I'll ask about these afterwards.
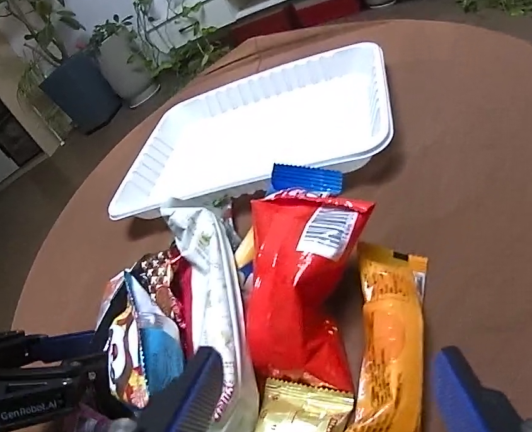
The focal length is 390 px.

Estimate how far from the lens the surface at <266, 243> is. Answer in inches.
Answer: The depth is 7.9 inches.
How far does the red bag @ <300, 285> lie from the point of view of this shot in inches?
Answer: Close to 7.1 inches.
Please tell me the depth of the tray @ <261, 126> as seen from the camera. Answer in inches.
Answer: Its depth is about 14.8 inches.
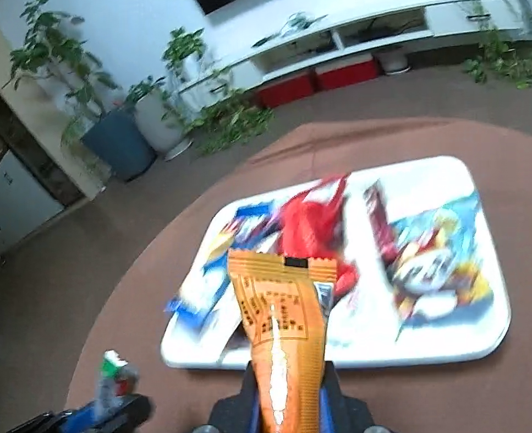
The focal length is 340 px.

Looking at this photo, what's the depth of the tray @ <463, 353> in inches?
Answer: 6.1 inches, roughly.
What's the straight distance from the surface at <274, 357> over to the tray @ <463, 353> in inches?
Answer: I'd say 5.1 inches.
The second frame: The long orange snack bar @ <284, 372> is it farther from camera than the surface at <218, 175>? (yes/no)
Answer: no
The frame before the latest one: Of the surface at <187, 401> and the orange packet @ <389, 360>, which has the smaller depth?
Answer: The surface at <187, 401> is nearer the lens.
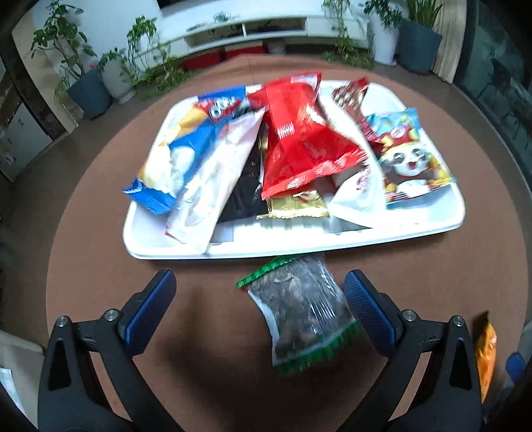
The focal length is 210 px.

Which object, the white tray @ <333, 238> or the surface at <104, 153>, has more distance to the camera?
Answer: The surface at <104, 153>.
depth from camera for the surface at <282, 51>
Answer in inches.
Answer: 55.1 inches from the camera.
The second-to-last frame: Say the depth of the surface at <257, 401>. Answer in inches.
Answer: The depth is 3.3 inches.
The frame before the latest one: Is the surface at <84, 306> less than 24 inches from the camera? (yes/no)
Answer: no
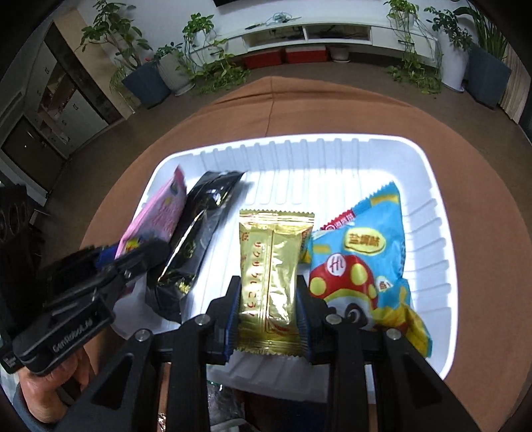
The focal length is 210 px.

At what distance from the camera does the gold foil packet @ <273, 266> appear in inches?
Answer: Approximately 4.5 inches.
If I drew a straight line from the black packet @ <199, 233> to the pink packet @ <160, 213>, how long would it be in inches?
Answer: approx 1.4 inches
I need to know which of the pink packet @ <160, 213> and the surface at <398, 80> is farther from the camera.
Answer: The farther one is the surface at <398, 80>.
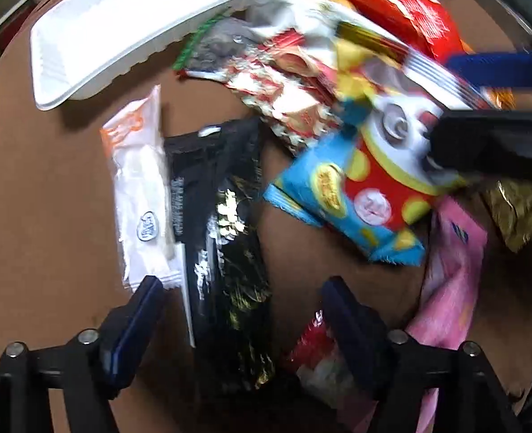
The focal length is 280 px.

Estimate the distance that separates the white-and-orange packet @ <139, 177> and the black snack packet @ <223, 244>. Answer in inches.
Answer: Looks like 2.2 inches.
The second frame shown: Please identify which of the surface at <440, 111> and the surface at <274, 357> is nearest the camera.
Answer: The surface at <274, 357>, I think.
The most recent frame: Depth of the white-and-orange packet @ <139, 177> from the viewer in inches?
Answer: About 5.1 inches.
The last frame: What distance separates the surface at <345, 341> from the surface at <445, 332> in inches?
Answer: I'd say 2.5 inches.
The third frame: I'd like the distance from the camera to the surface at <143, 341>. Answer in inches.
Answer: 2.5 inches from the camera.
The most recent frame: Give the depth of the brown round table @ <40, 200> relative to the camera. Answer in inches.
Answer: Close to 5.4 inches.
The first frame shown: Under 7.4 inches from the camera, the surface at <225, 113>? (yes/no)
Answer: no
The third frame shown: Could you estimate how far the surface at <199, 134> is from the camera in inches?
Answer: Somewhere near 6.2 inches.
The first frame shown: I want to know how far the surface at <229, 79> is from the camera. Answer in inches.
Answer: That's 19.9 inches.
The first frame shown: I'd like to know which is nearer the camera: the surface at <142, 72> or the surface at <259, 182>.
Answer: The surface at <259, 182> is closest.
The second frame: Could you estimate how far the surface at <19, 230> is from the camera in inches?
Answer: Approximately 123.4 inches.
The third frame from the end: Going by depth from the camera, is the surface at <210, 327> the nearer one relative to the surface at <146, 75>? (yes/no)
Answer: yes
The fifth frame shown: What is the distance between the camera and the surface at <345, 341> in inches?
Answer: Depth: 3.4 inches.
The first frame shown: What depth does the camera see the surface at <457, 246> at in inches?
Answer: I'd estimate 7.3 inches.
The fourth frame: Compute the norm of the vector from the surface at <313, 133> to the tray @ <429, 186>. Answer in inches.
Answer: Around 5.3 inches, point to point.
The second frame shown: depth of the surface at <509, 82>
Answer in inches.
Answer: I'd say 47.5 inches.
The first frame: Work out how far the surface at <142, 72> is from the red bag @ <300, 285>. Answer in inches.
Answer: They're about 89.4 inches apart.
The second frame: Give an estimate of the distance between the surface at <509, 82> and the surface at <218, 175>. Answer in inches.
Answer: roughly 60.3 inches
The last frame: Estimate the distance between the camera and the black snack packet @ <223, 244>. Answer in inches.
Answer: Its depth is about 4.7 inches.
